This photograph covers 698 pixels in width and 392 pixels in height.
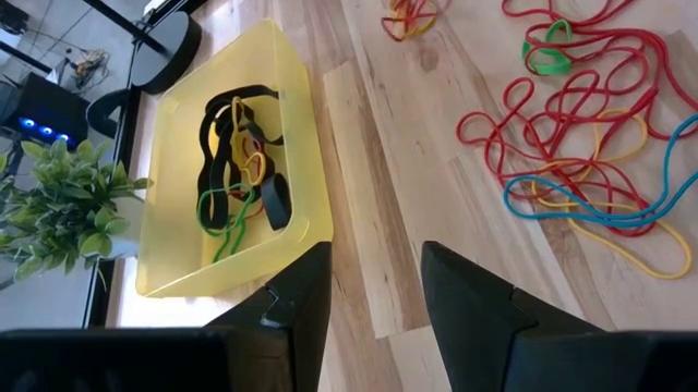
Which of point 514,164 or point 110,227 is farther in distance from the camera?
point 110,227

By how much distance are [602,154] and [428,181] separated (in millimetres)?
114

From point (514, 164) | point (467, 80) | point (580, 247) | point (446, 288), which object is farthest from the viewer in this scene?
point (467, 80)

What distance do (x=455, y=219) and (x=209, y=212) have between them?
0.252 metres

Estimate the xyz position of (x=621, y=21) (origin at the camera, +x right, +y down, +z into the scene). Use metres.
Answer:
(0.188, -0.125, 0.244)

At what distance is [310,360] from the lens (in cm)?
7.5

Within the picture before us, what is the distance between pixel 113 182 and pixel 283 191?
191 millimetres

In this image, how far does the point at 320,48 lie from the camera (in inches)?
16.15

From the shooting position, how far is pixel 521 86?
26.5 centimetres

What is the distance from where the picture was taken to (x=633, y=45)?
9.19 inches

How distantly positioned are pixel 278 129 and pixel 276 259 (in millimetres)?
163

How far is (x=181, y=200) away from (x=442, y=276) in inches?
14.99

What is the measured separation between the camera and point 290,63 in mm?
362

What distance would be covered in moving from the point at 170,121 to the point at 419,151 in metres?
0.318

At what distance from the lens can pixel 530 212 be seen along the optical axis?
0.756 ft

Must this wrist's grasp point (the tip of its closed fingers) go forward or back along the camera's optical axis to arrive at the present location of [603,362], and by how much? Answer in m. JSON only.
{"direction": "back", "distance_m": 0.068}

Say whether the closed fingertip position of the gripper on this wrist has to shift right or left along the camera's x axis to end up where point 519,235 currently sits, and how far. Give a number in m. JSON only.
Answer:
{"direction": "right", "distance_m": 0.099}

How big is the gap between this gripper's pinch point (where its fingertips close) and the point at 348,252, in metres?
0.185

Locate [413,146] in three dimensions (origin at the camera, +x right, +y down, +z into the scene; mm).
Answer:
(52, -44, 296)

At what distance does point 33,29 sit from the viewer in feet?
12.340

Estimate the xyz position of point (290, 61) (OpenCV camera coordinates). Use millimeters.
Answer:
(-63, -143, 365)

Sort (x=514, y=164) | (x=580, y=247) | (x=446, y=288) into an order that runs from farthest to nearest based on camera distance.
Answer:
1. (x=514, y=164)
2. (x=580, y=247)
3. (x=446, y=288)

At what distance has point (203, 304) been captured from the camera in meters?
0.359

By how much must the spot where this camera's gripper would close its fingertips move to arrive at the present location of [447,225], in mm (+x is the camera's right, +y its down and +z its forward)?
(59, 0, 147)

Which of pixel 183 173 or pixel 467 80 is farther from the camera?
pixel 183 173

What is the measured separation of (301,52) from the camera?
42.5cm

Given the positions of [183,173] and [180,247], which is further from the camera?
[183,173]
